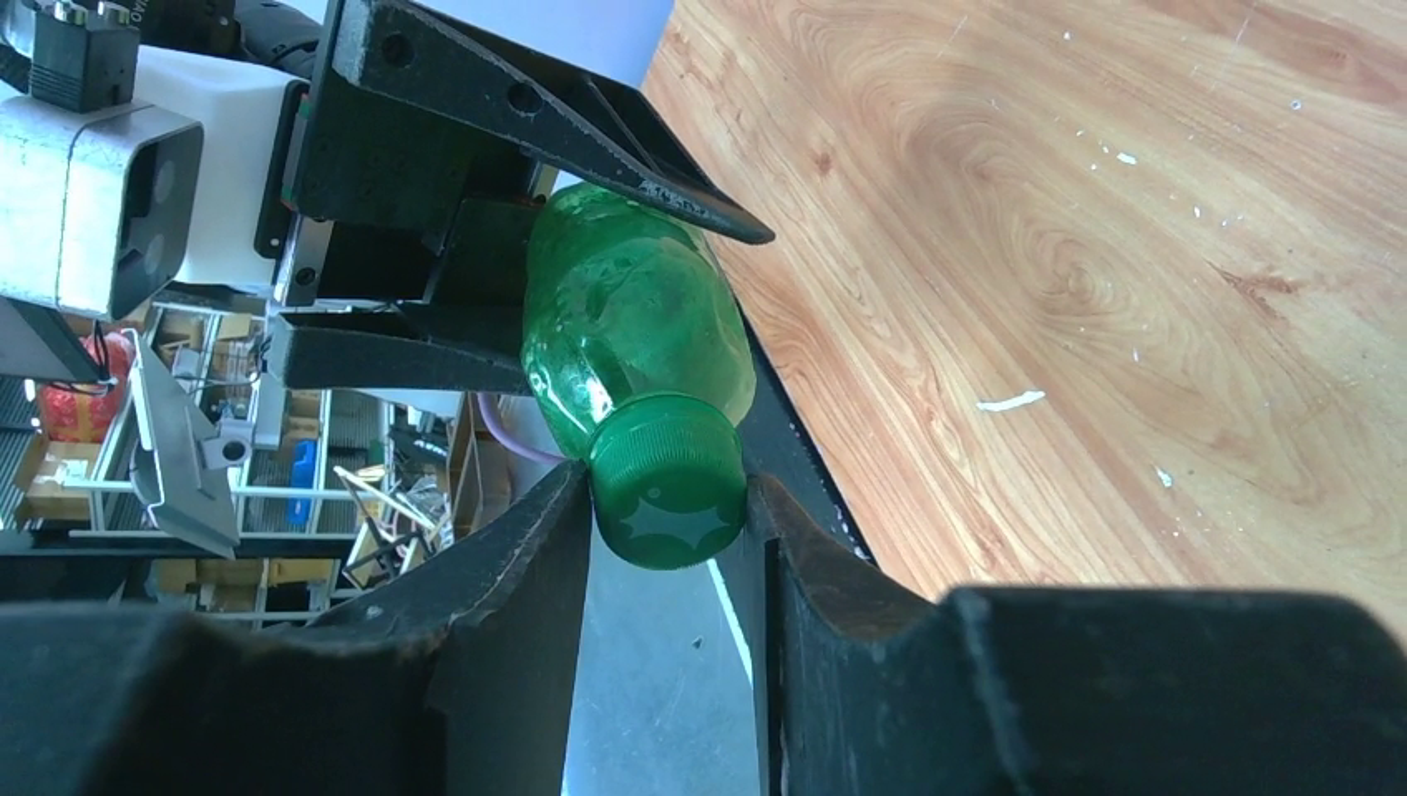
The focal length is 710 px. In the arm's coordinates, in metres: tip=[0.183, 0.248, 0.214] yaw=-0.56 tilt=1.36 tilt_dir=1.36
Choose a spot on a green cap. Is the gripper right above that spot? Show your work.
Green cap: pixel (667, 485)
Spot straight below the gripper: (1164, 527)
Gap right in the picture ~ 0.017 m, ignoring height (the point only appears left of the landing spot because of the viewpoint)
Gap up in the picture ~ -0.005 m, ignoring height (the point only appears above the landing spot because of the viewpoint)
Picture right, in the arm's axes = (cos(yaw), sin(yaw)) = (cos(-0.56), sin(-0.56)) = (0.847, -0.531)
Picture up, in the arm's axes = (-sin(yaw), cos(yaw)) = (0.531, 0.847)
Move = gap right * picture right + gap up * picture up = 0.017 * (0.847, -0.531) + (-0.005) * (0.531, 0.847) = (0.012, -0.013) m
Target = tip + move = (0.183, 0.248) + (0.012, -0.013) = (0.195, 0.235) m
Length of the move = sqrt(0.012**2 + (-0.013)**2) = 0.018 m
Lined up (within 0.02 m)? 0.018 < 0.02, so yes
